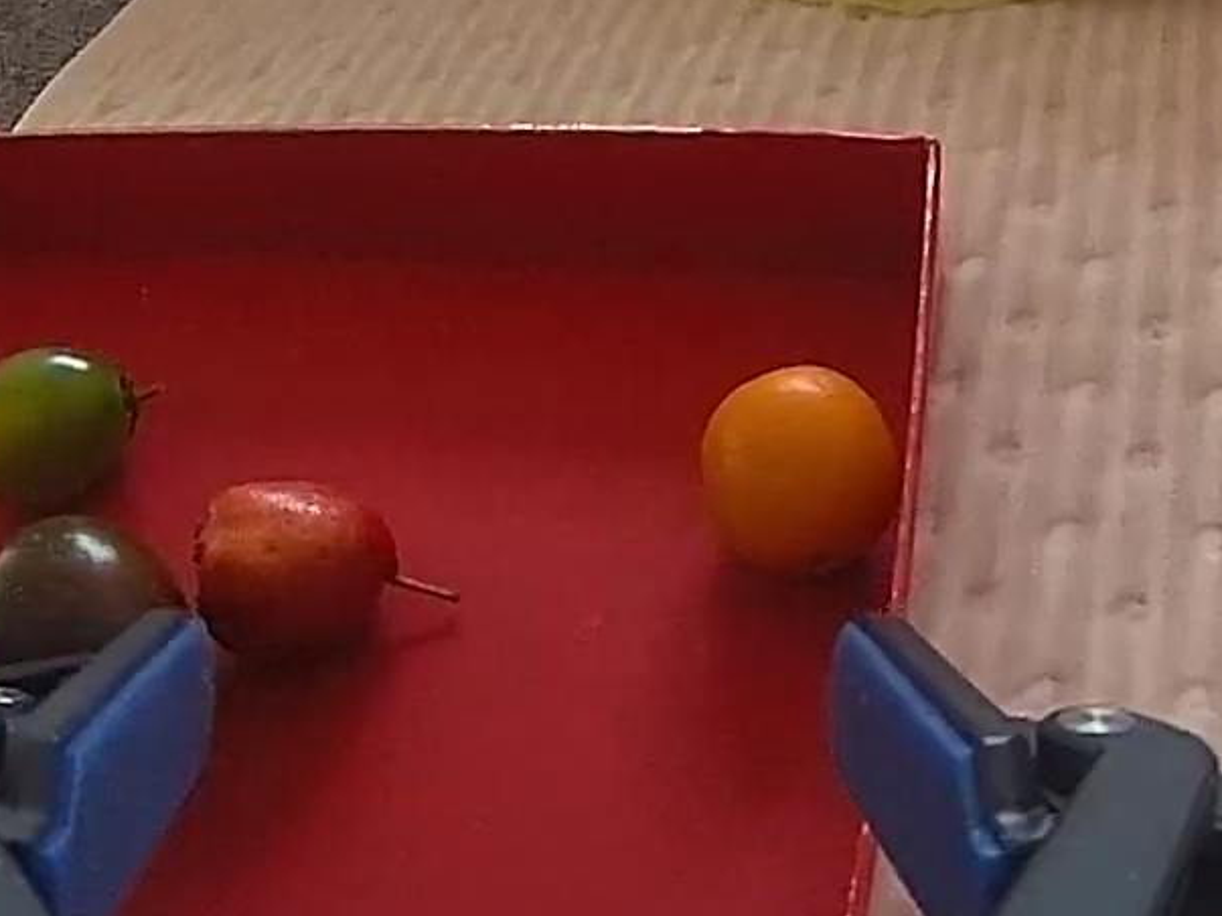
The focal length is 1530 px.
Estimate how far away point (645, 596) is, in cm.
24.4
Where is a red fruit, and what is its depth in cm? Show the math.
Pixel: (294, 560)
Endpoints: (311, 484), (331, 647)
Size in pixels = √((331 - 311)² + (647 - 484)²) = 164 px
Physical size ≈ 2.7 cm
Depth = focal length · physical size / size in pixels = 1530 · 2.7 / 164 = 25.2 cm
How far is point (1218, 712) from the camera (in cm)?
20.2
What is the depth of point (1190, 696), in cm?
20.6
